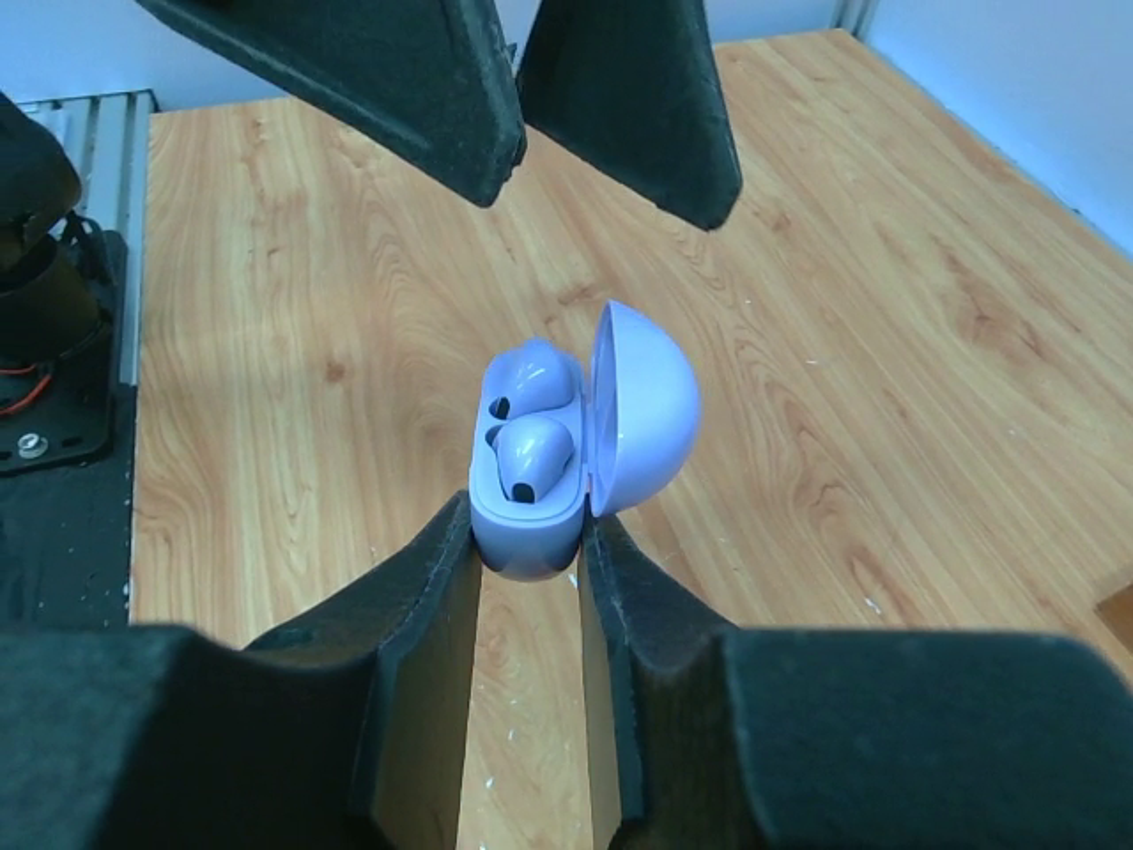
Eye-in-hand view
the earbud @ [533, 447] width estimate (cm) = 1.3
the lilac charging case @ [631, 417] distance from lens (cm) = 10.9
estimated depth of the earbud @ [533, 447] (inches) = 4.6
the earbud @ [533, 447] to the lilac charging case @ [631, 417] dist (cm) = 1.8
